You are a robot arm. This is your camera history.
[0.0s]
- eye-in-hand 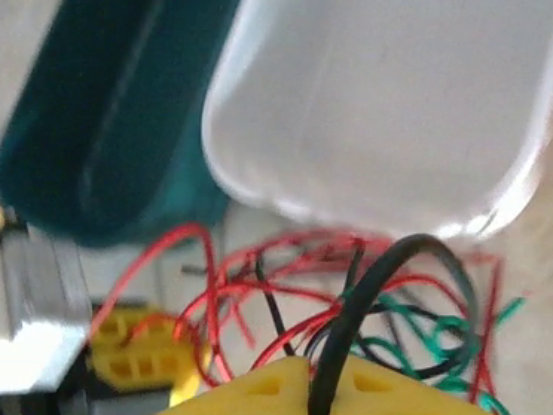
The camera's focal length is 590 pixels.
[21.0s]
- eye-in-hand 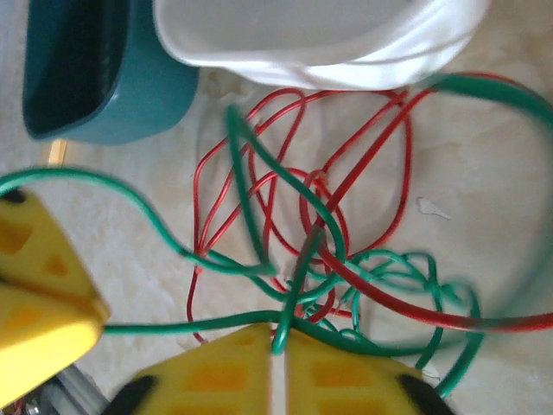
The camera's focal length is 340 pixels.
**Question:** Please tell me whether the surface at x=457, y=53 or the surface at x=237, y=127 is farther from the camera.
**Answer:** the surface at x=237, y=127

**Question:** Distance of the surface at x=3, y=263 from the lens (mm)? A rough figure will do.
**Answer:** ~79 mm

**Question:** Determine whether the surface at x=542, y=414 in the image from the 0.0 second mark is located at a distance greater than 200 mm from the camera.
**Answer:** yep

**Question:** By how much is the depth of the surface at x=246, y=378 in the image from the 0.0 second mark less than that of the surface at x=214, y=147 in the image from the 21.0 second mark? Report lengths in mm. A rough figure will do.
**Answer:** 153 mm

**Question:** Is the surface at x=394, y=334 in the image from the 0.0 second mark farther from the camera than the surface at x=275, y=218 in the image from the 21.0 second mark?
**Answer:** yep

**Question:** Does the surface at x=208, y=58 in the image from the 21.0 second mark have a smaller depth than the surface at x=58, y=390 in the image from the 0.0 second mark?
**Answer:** yep

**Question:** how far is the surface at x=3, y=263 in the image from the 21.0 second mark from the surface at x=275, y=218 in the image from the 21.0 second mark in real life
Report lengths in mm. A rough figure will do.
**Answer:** ~141 mm

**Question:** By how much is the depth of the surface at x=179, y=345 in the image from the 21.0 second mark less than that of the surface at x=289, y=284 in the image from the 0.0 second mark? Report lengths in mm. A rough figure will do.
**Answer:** 71 mm

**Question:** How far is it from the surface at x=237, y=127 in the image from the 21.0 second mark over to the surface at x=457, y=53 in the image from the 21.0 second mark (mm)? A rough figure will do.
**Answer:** ~127 mm

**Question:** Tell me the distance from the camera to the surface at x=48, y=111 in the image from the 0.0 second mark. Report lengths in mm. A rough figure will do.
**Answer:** ~405 mm

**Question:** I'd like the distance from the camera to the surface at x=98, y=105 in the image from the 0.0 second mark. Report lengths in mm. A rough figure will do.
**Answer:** ~428 mm

